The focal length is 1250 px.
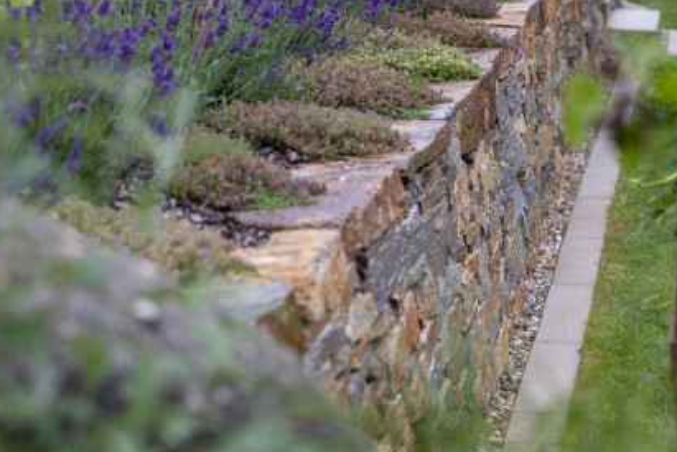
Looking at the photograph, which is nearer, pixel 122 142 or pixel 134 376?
pixel 134 376

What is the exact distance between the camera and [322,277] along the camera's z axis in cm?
251

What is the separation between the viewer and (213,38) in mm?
3514

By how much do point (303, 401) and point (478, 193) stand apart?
118 inches

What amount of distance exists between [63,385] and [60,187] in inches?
47.3

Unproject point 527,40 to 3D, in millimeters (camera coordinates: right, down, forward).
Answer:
(845, -828, 5601)

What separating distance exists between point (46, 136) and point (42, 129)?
0.34ft

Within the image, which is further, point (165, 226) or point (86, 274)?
point (165, 226)

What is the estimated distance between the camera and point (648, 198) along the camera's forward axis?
20.6 feet

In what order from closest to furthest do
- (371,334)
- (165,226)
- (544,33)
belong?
(165,226), (371,334), (544,33)

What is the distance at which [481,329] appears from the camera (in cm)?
437

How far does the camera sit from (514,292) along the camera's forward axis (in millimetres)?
5129

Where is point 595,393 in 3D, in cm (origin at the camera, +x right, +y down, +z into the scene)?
(78, 50, 384)

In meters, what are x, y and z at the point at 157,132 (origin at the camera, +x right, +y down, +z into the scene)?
(-0.40, -0.20, 2.75)

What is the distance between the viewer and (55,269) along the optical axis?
1280mm

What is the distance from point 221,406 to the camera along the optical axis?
1.42 m

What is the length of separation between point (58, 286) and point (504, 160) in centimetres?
377

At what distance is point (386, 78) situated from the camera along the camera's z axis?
396 cm

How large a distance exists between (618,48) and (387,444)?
1.19m

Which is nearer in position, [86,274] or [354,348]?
[86,274]

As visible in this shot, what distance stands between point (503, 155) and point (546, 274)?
0.85 meters

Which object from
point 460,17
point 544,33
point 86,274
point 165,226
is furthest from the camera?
point 544,33

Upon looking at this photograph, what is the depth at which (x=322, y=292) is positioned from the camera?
2.50 metres
